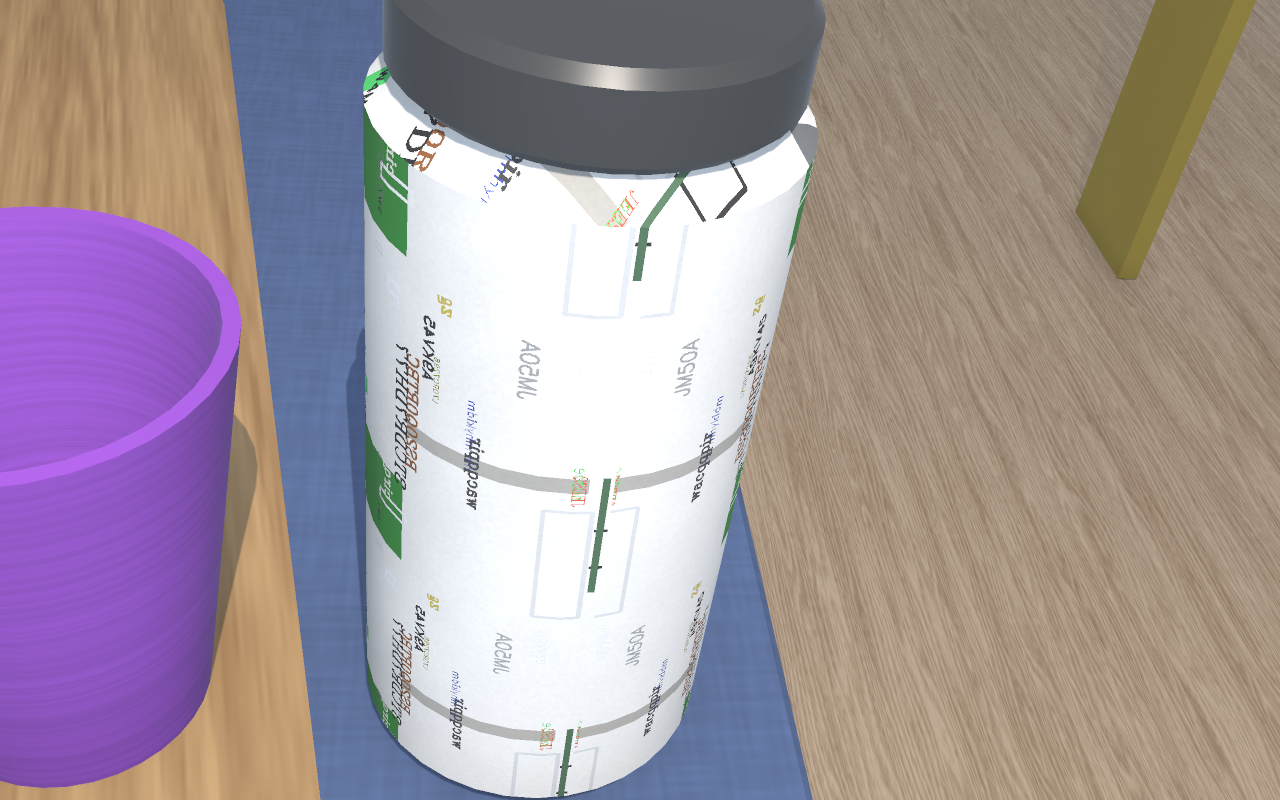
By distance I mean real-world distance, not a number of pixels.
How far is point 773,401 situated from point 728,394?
5.210 feet

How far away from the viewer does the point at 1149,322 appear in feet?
6.696

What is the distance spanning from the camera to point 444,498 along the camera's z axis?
0.703ft

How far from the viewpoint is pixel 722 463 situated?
22.1 centimetres

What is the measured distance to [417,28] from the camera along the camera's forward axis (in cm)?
17.4

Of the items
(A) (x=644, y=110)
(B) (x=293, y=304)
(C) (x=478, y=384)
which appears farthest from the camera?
(B) (x=293, y=304)

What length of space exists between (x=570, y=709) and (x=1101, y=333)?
6.219 ft

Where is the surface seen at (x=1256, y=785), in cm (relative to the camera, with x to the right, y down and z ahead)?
(63.0, 39.4, 140.7)

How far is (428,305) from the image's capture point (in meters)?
0.194

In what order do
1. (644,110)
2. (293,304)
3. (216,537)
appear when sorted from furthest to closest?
(293,304) > (216,537) > (644,110)

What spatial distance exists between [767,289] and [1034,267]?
6.611 feet

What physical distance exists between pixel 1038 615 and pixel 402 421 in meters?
1.446

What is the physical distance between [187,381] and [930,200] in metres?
2.087

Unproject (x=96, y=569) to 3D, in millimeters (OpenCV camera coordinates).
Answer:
(-84, 26, 213)

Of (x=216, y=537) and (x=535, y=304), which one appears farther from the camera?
(x=216, y=537)

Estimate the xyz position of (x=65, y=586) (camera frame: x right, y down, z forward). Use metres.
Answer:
(-0.089, 0.029, 0.212)

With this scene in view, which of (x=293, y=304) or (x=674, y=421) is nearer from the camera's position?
(x=674, y=421)

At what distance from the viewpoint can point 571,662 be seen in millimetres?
233

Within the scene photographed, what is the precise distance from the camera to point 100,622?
0.223 m

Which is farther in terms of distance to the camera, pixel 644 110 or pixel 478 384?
pixel 478 384

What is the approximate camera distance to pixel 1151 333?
79.49 inches

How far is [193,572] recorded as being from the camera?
23.6cm
